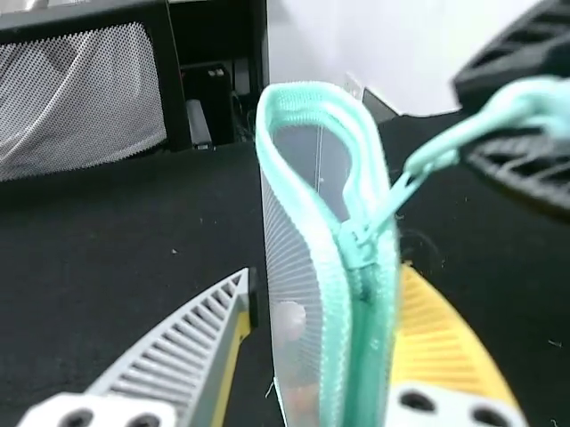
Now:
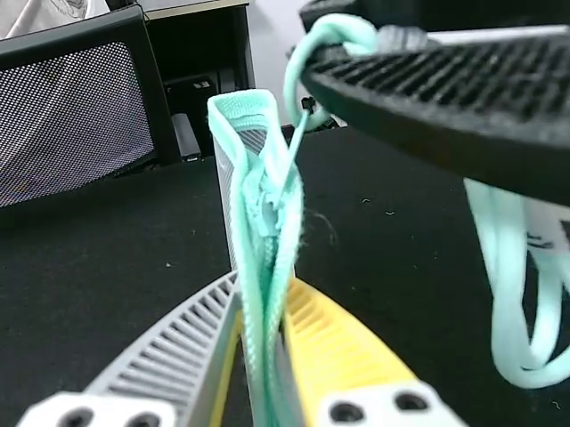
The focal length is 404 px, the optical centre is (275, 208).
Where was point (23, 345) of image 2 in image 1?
[20, 322]
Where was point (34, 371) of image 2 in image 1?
[29, 349]
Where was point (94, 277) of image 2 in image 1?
[97, 259]
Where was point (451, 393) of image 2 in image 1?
hidden
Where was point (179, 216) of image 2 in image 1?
[187, 203]
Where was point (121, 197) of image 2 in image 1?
[129, 180]
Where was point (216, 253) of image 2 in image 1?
[224, 244]
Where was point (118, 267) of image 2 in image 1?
[122, 250]
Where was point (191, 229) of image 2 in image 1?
[198, 218]
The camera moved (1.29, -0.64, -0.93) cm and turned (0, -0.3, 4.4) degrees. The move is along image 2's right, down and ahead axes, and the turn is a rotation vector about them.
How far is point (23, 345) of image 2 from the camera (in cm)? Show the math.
Match in image 1: (20, 322)
Lens distortion: small
With the camera's turn undone = (20, 322) rotated by (0, 0.3, -4.4) degrees = (32, 341)
Parallax in x = 32 − 23 = 9 px, too small to triangulate
Depth by eye ≈ 33.0 cm
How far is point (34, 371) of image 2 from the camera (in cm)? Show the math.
Match in image 1: (29, 349)
Lens distortion: small
With the camera's turn undone = (29, 349) rotated by (0, 0.3, -4.4) degrees = (43, 367)
Parallax in x = 43 − 34 = 9 px, too small to triangulate
Depth by eye ≈ 31.2 cm
